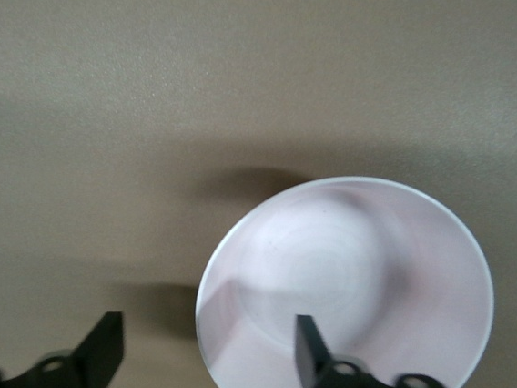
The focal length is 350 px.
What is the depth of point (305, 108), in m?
0.169
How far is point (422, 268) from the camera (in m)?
0.166
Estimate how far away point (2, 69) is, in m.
0.167
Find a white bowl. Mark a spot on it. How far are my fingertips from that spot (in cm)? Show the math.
Where the fingertips would meet: pixel (209, 340), depth ≈ 16.4 cm
White bowl: pixel (367, 255), depth ≈ 18.0 cm
Forward = object depth − fingertip depth = 18.0 − 16.4 = 1.6 cm
Right of the fingertips ≈ 8.0 cm
Down from the fingertips ≈ -3.8 cm
Straight-line distance = √(forward² + right² + down²) = √(1.6² + 8.0² + (-3.8)²) = 9.0 cm
